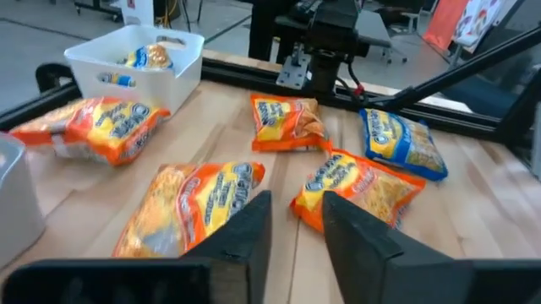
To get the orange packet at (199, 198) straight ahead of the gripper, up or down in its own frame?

You'd move down.

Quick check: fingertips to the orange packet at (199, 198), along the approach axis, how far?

Approximately 0.113 meters.

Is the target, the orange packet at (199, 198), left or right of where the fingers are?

From what I can see, left.

